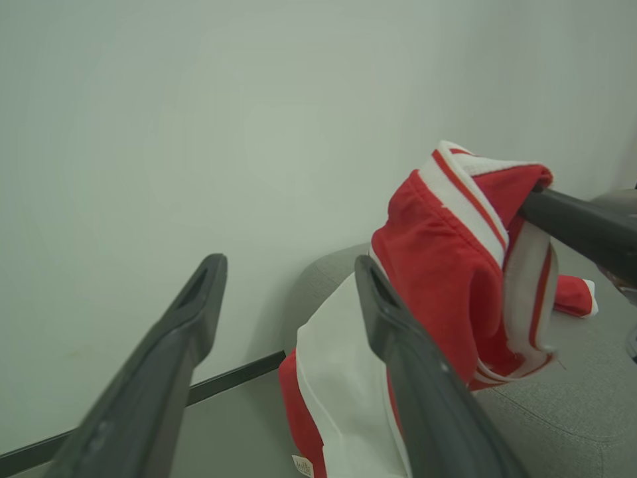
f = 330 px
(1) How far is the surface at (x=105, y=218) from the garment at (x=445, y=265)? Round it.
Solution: ~48 centimeters
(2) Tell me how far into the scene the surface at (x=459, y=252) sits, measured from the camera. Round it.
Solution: ~14 centimeters
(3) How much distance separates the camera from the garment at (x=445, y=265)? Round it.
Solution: ~15 centimeters
